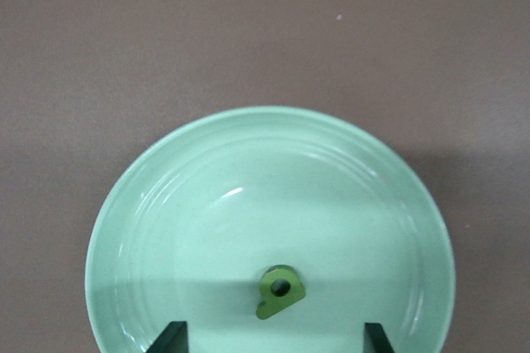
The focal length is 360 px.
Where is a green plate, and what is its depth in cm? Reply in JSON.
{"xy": [248, 190], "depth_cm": 20.6}
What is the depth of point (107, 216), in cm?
18.5
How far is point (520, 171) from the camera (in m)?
0.212
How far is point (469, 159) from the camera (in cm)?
21.0
